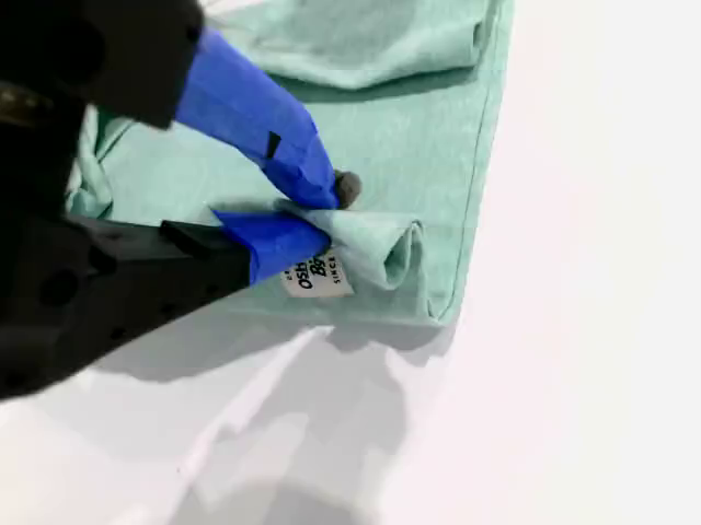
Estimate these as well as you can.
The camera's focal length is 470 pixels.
**What's the range from the camera to the spot at x=630, y=235, in meters?**
Around 0.131 m.

**Any idea how far the spot at x=593, y=314 is from the spot at x=585, y=489, in meters?**
Around 0.045 m.

**Tell me the distance between the spot at x=490, y=453 and the spot at x=630, y=235. Report lengths in meters.**
Around 0.074 m.

**How far is the spot at x=593, y=314 from where the picture was taken, in meters?**
Around 0.126 m.

**What distance is the spot at x=494, y=417 from the camera at, in meters?**
Around 0.125 m.

**Is the separation between the spot at x=633, y=335 and the camera under 0.08 m? Answer yes or no.**
No.

